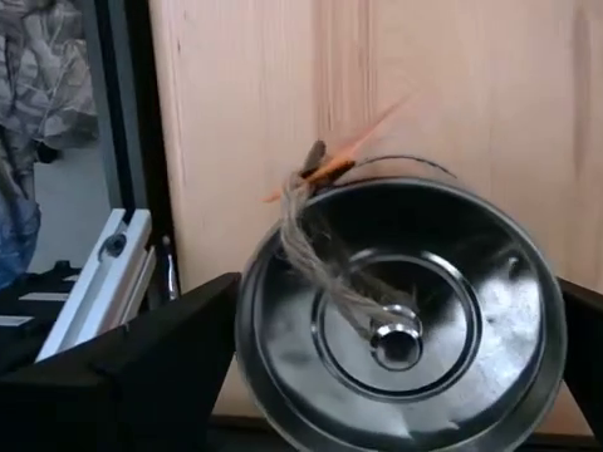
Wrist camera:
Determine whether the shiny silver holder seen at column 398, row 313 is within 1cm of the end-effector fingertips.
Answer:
No
